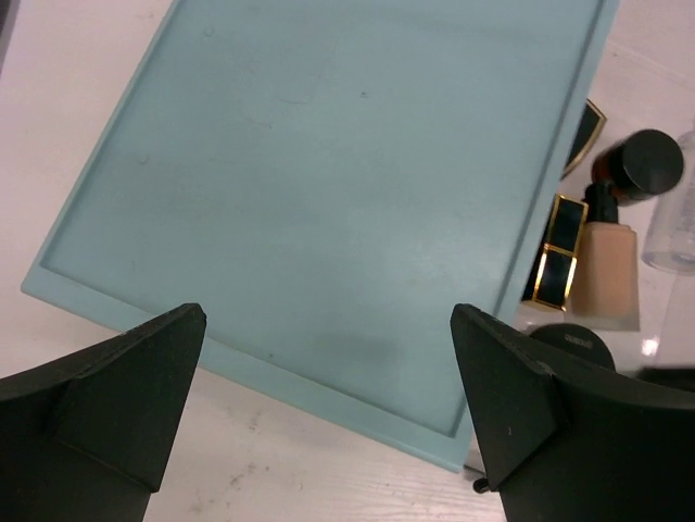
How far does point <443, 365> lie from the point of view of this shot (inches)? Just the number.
8.2

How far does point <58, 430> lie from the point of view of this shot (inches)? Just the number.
2.9

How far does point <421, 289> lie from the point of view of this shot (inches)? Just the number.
8.4

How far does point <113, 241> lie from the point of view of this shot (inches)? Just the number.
8.3

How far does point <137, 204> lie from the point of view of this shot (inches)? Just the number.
8.5

